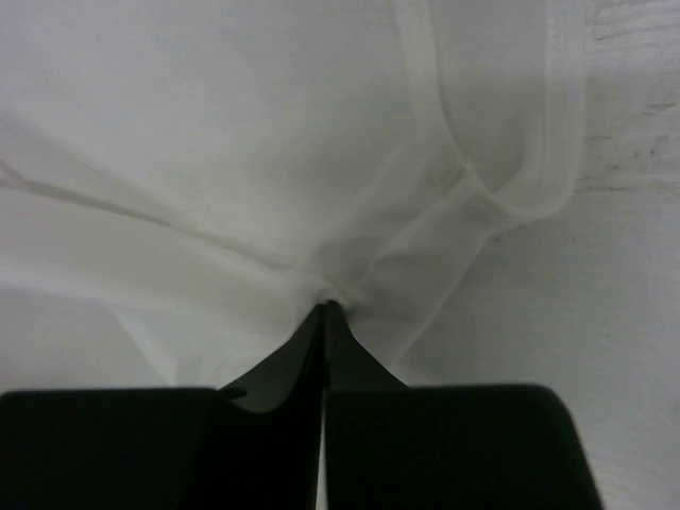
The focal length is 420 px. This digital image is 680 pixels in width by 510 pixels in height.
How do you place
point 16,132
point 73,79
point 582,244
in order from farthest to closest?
1. point 16,132
2. point 73,79
3. point 582,244

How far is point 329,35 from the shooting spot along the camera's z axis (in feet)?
0.385

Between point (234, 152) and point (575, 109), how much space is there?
4.19 inches

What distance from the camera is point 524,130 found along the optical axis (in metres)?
0.103

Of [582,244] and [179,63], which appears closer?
[582,244]

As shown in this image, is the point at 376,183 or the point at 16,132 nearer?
the point at 376,183

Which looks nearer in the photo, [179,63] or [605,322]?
[605,322]

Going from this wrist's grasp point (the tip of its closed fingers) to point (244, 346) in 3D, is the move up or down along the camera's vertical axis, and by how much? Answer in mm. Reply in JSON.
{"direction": "down", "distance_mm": 20}

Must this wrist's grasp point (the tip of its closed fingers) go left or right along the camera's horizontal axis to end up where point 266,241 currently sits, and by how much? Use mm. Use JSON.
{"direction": "left", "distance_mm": 23}

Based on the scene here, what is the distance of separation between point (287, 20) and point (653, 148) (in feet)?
0.332

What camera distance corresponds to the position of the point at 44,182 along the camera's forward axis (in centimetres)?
21.2

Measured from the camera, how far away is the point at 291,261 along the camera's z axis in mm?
154

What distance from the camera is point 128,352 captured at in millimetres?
238

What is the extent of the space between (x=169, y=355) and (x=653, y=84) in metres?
0.222

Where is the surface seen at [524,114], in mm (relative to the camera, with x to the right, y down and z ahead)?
(45, -35, 101)

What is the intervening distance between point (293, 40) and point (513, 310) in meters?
0.102

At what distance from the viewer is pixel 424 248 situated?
127 mm

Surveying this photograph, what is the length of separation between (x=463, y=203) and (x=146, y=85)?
12.7cm

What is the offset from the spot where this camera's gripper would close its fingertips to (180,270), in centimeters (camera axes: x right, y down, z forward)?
(-6.8, -1.4, 3.8)

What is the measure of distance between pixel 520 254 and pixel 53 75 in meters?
0.205

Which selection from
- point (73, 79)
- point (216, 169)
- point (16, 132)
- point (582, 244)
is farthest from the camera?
point (16, 132)

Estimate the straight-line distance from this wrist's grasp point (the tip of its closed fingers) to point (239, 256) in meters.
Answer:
0.044

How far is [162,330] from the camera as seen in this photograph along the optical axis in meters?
0.213

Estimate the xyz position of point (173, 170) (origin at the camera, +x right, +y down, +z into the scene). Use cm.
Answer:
(-6.7, -3.5, 16.6)

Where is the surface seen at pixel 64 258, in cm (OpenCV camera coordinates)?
(-15.4, 0.0, 22.9)

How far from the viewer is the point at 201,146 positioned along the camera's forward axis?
15.5 cm

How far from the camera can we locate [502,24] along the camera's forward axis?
0.097 metres
